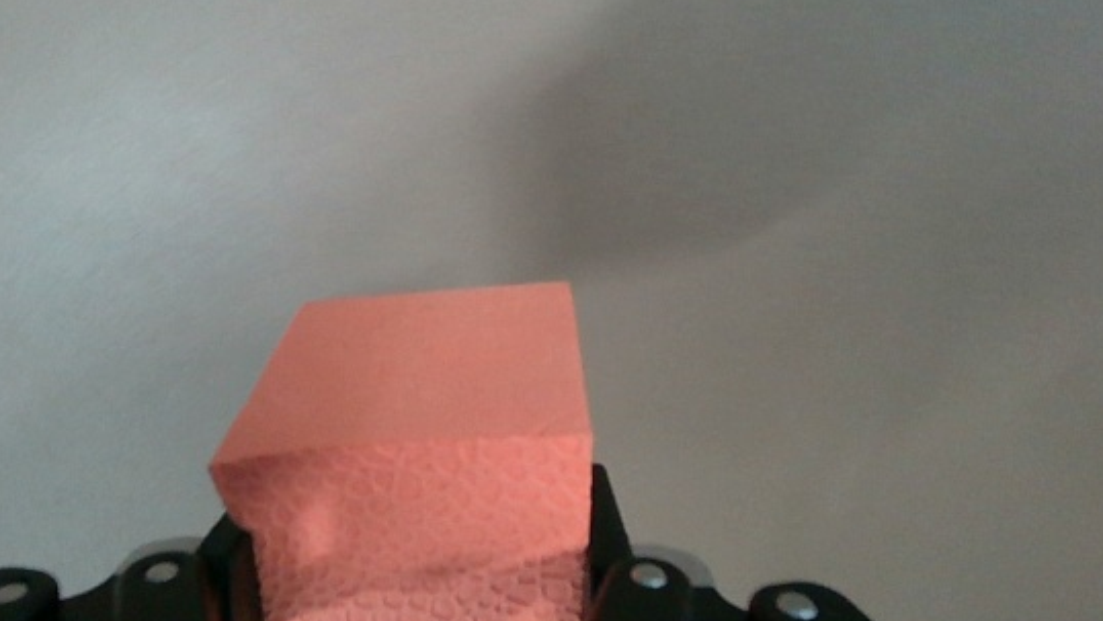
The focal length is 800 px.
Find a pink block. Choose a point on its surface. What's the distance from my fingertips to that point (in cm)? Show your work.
Where the fingertips would meet: at (432, 526), depth ~ 16.4 cm
Pink block: at (400, 464), depth ~ 12.0 cm
Ahead = object depth - fingertip depth = 12.0 - 16.4 = -4.4 cm
Right of the fingertips ~ -0.2 cm
Down from the fingertips ~ -2.6 cm
Distance = sqrt(ahead**2 + right**2 + down**2) = sqrt((-4.4)**2 + (-0.2)**2 + (-2.6)**2) = 5.1 cm
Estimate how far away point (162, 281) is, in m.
0.280
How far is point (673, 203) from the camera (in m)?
0.274
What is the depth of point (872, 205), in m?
0.276
